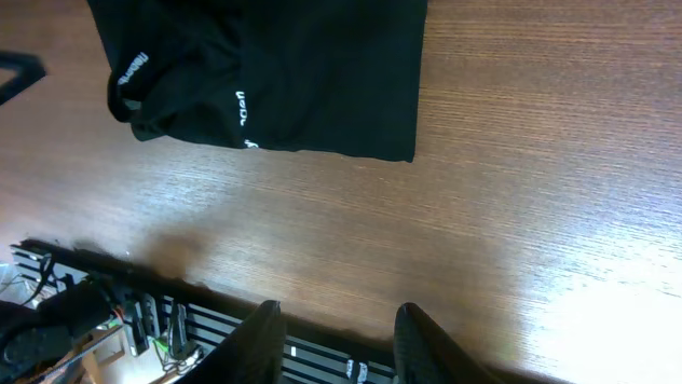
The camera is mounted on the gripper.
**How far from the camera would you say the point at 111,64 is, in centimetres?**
35.5 cm

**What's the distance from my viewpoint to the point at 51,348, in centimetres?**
37.7 cm

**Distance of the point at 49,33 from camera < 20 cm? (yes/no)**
no

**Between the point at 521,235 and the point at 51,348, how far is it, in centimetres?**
49.0 cm

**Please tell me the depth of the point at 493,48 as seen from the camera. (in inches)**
9.8 in

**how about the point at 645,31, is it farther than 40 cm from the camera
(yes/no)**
no

